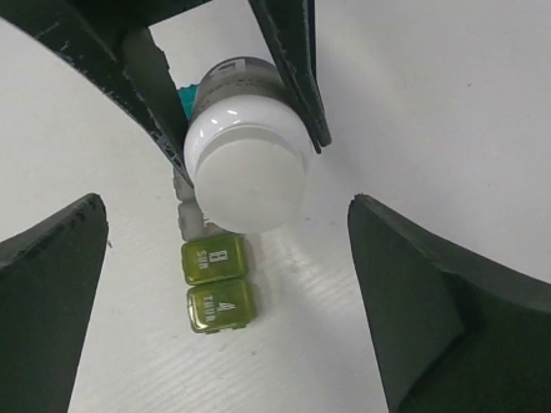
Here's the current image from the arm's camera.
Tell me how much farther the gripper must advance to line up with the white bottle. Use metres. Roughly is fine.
Looking down the gripper's axis, the fingertips are behind the white bottle by 0.02 m.
